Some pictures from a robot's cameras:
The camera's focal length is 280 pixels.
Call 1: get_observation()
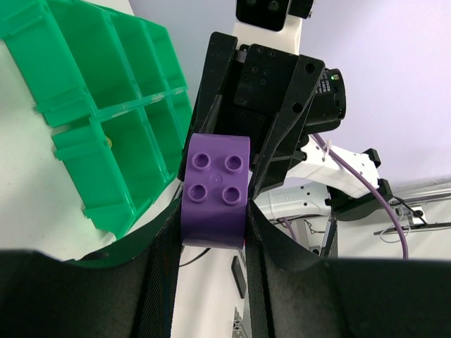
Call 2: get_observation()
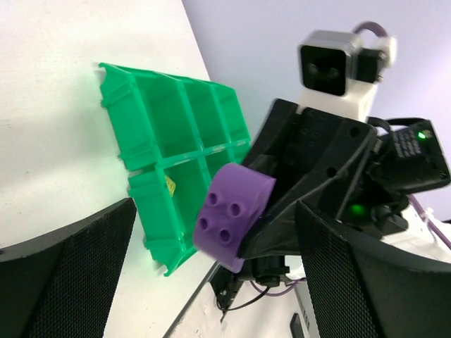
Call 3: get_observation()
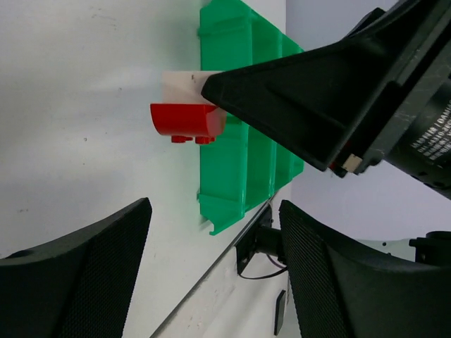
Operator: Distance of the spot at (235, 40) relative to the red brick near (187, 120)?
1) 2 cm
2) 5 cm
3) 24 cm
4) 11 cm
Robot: 3)
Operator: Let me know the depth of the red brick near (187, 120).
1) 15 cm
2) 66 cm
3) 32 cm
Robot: 1)
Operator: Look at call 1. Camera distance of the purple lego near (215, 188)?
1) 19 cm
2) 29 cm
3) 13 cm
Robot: 3)
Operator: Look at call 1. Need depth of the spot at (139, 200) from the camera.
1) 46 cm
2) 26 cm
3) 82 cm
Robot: 1)
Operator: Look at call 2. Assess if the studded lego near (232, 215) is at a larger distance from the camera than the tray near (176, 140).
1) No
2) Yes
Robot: 1)
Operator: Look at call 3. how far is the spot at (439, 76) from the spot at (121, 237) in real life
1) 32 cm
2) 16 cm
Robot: 2)
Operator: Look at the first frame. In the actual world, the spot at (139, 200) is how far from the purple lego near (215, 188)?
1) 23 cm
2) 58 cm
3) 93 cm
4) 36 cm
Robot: 4)
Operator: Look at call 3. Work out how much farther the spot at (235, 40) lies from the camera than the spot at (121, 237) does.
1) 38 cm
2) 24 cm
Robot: 2)
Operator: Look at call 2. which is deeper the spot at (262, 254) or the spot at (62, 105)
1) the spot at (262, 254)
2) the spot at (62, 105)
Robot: 2)
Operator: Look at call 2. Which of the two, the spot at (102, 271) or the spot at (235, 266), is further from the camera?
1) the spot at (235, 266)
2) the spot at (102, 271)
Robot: 1)
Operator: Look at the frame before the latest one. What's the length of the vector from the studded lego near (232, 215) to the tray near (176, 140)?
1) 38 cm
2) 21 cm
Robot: 1)
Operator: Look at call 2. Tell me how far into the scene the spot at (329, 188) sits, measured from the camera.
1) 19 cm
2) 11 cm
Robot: 1)
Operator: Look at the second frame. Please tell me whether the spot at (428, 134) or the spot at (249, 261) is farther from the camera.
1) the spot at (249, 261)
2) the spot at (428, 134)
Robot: 1)
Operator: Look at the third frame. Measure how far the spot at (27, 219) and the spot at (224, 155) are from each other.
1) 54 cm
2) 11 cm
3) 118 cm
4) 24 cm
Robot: 4)
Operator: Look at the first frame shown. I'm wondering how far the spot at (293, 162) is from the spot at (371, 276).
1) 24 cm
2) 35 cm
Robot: 2)
